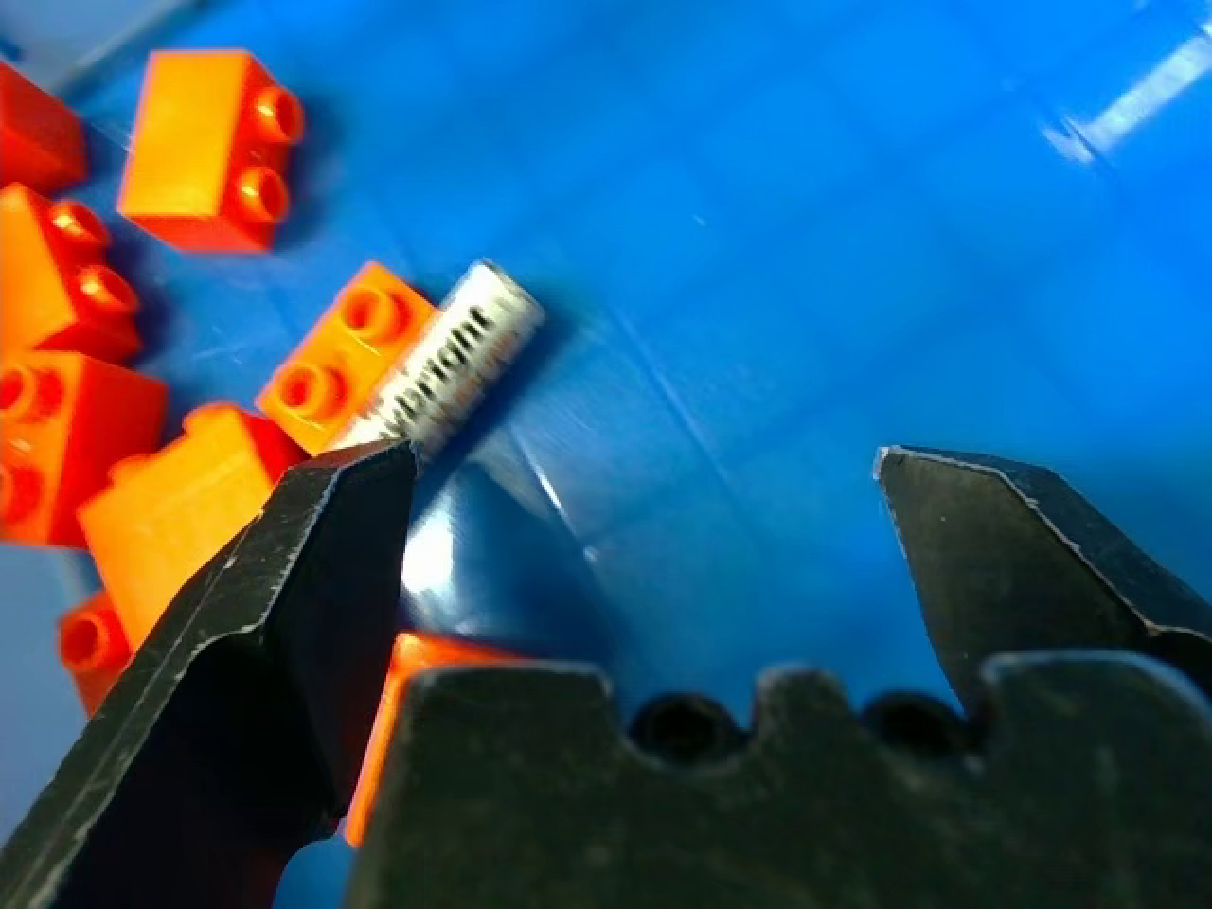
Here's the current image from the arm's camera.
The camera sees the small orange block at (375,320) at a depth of 4.5 inches.
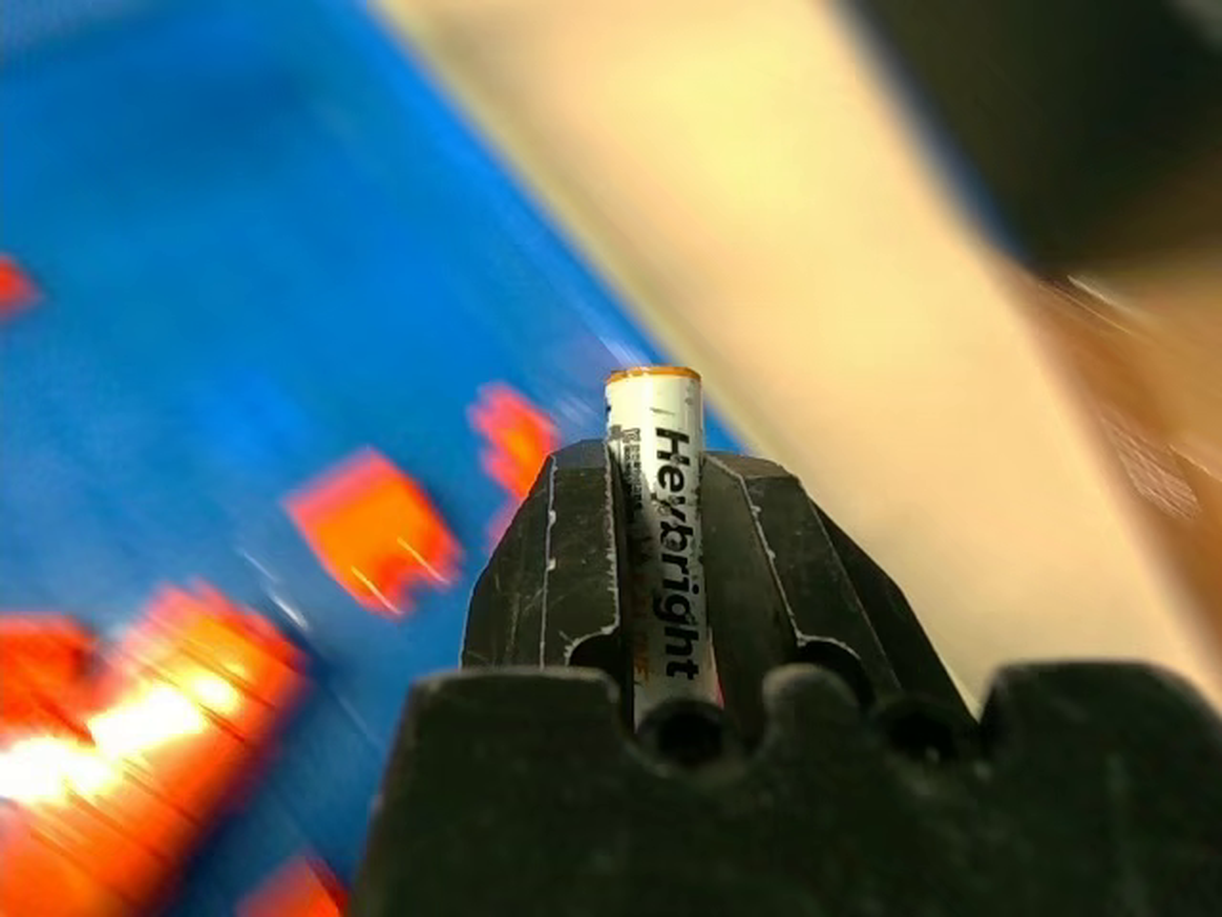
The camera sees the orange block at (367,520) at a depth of 8.3 inches.
